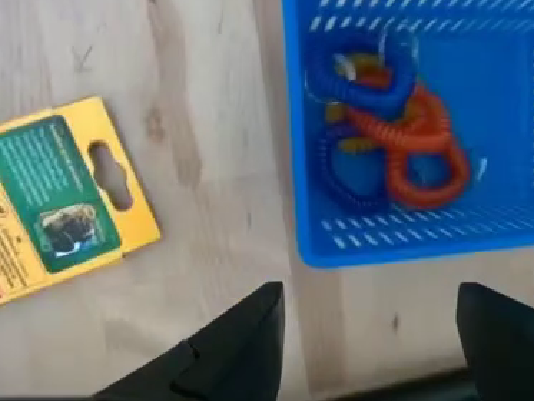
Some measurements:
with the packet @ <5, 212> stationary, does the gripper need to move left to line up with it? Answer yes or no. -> Yes.
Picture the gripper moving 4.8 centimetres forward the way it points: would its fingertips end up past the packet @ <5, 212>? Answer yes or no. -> No.
